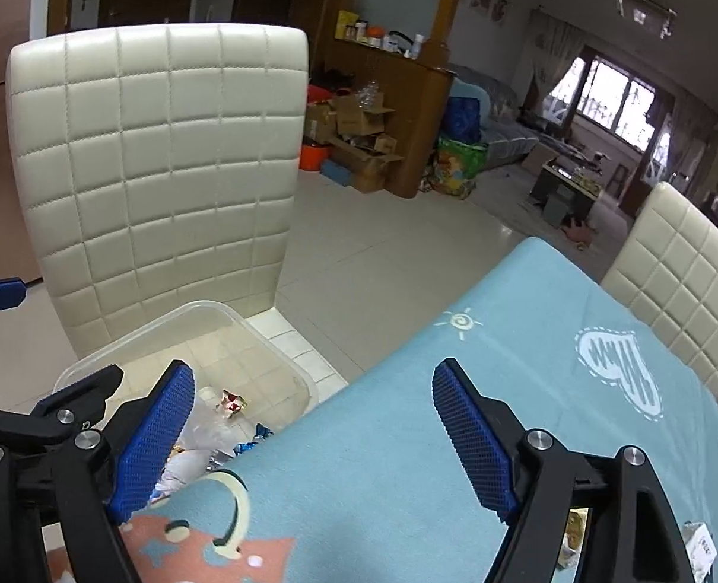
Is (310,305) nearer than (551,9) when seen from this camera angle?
Yes

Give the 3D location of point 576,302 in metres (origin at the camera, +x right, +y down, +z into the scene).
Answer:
(0.293, 0.018, 0.430)

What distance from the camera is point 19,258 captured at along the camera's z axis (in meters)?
0.924

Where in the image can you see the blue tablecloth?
(402, 457)

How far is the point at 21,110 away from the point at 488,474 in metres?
0.442

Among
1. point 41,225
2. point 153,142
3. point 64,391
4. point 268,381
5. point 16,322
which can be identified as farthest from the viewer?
point 16,322

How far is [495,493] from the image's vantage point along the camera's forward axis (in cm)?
7.6

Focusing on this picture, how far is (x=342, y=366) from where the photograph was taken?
3.997 feet

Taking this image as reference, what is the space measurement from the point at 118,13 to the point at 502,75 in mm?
4866

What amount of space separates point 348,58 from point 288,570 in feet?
8.324

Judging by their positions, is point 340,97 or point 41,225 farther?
point 340,97

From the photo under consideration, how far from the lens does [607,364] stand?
352 mm

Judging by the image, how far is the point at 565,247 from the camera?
2530mm

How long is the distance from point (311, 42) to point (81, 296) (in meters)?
2.418

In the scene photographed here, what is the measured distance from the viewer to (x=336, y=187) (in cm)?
217.4

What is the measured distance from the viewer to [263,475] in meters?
0.191

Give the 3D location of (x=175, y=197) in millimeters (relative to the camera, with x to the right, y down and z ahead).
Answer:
(-232, -120, 413)

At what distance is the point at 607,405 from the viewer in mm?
303
